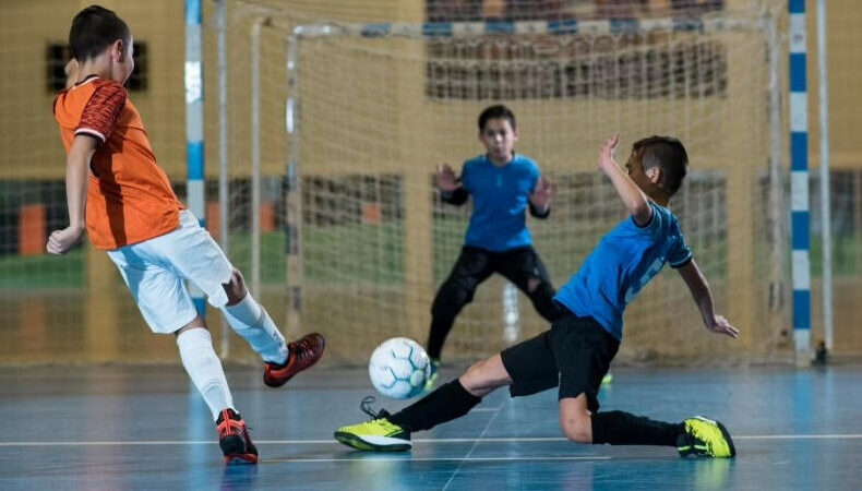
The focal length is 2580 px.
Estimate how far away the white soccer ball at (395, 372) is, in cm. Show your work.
Edge pixels: (368, 368), (431, 368)
True size ~ 25.9 cm
Size in pixels = 431 - 368 = 63 px
Depth = focal length * true size / size in pixels = 2580 * 25.9 / 63 = 1060.7 cm
